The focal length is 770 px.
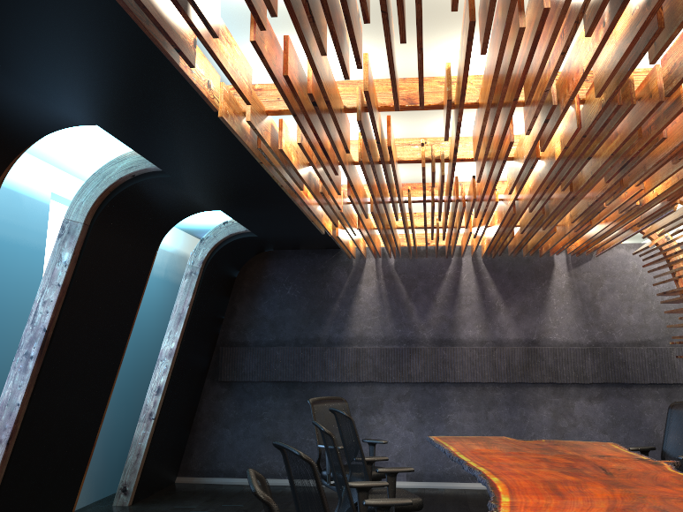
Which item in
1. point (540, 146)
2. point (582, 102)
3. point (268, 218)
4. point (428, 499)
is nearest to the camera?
point (582, 102)

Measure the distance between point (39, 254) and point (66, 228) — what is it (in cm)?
192

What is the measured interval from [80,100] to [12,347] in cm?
394

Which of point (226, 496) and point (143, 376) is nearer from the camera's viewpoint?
point (226, 496)

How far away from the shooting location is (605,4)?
2808 millimetres

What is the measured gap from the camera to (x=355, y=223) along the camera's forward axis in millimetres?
8499

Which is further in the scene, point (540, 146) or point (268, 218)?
point (268, 218)

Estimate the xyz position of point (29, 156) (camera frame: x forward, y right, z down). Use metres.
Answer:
(7.59, -3.10, -0.98)

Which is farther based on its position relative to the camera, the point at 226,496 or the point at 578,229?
the point at 226,496

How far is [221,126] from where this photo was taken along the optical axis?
15.8ft

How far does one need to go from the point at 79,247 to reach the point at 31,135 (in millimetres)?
1654

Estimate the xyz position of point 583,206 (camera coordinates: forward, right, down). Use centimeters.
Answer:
(714, 222, -46)

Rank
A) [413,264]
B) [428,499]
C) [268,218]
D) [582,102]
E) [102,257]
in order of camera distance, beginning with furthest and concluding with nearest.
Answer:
[413,264]
[428,499]
[268,218]
[102,257]
[582,102]

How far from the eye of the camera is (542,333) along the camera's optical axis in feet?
34.5

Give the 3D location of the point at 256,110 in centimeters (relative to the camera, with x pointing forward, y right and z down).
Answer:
(444, -49, -84)

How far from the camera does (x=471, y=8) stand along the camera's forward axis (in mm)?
2962

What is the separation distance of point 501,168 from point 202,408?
675 centimetres

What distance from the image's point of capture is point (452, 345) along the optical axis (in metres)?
10.6

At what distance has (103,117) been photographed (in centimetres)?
463

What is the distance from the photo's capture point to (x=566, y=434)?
10.3m

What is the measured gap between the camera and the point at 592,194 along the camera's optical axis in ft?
22.1

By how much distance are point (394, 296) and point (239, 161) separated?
5.42 m

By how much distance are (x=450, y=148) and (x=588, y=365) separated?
18.9 feet
